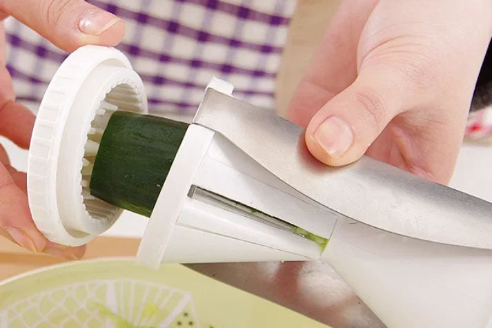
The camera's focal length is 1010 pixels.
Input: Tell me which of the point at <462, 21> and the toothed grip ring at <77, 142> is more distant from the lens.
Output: the point at <462, 21>
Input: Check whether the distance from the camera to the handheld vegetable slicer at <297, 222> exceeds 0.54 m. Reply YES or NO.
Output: NO
